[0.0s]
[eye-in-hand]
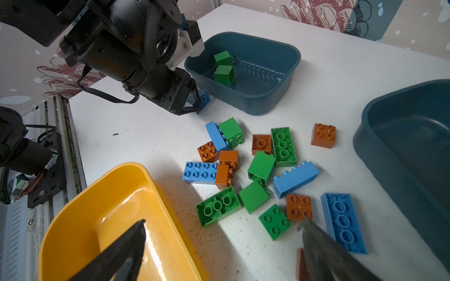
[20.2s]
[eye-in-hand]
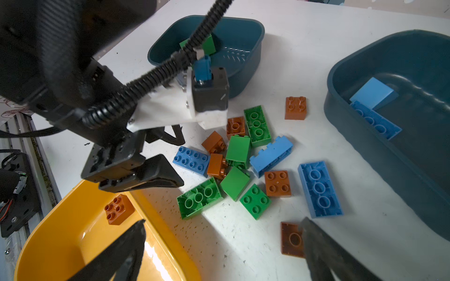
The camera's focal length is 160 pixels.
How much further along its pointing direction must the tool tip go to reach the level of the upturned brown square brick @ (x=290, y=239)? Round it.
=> 5 centimetres
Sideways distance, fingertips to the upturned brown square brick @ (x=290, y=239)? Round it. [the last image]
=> right 8 centimetres
